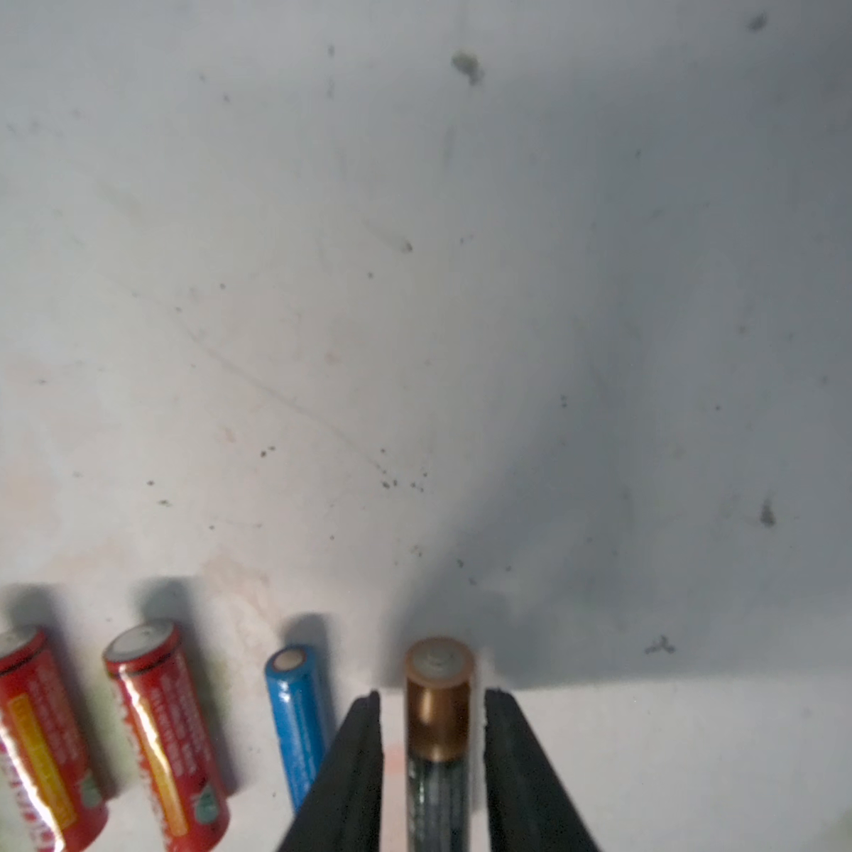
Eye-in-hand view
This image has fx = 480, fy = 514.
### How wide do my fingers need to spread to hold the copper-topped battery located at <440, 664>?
about 1.2 cm

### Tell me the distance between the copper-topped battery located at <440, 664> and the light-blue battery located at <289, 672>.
about 3.0 cm

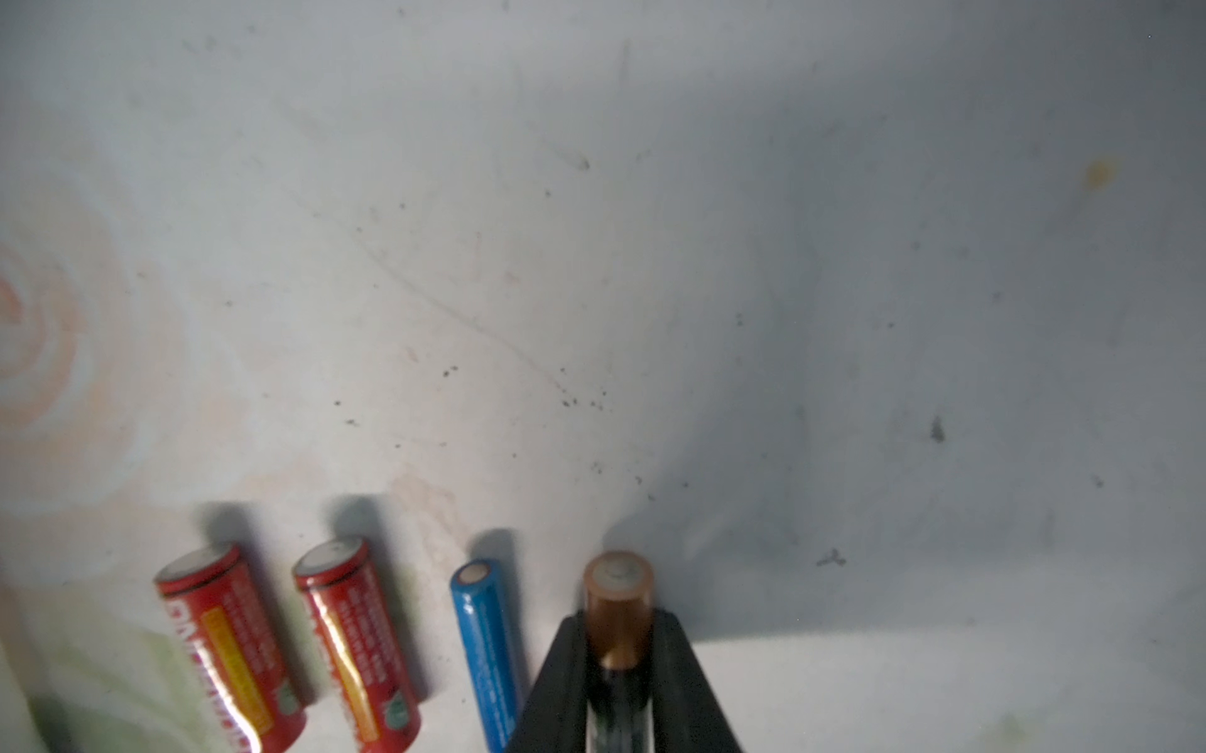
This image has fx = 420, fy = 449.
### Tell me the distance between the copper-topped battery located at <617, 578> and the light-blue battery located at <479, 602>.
about 2.9 cm

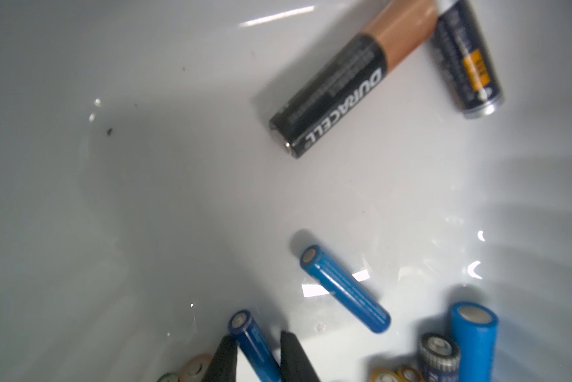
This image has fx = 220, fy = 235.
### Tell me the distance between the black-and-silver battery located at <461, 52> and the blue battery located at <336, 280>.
about 7.5 cm

